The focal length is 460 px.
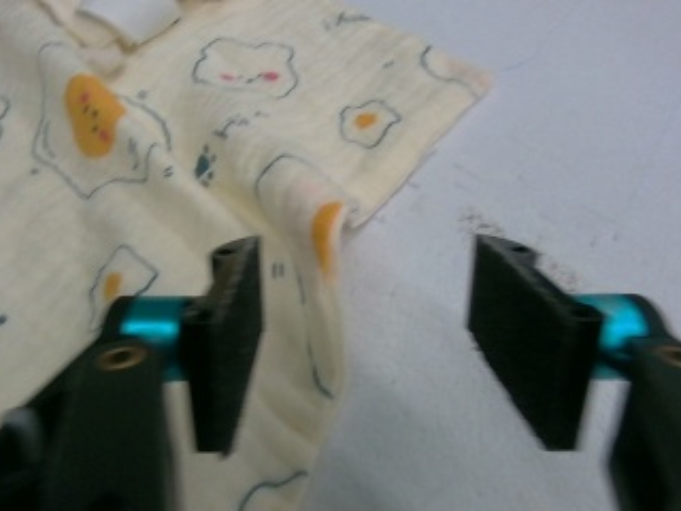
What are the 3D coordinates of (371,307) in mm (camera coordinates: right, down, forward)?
(10, 17, 153)

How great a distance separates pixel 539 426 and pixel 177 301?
67 millimetres

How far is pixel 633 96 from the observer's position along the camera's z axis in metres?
0.23

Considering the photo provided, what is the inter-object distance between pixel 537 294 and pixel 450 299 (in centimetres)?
7.7

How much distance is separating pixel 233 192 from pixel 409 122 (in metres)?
0.09

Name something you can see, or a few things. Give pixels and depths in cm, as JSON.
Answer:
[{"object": "cloth", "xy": [84, 160], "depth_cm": 17.6}]

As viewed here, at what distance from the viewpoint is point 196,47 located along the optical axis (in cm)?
23.3

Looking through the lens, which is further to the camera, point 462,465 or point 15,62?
point 15,62

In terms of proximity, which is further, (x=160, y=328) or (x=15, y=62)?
(x=15, y=62)

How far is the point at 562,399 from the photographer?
0.248 feet

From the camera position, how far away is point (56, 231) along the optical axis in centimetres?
16.1

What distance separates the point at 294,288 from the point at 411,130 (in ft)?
0.35

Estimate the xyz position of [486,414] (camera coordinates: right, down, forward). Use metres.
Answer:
(0.042, 0.046, 0.135)

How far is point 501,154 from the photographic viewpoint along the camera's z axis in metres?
0.20

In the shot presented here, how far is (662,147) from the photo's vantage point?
210 millimetres

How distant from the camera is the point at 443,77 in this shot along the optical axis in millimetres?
230

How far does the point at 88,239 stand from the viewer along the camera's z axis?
6.21 inches

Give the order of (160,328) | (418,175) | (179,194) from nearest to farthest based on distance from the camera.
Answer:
1. (160,328)
2. (179,194)
3. (418,175)
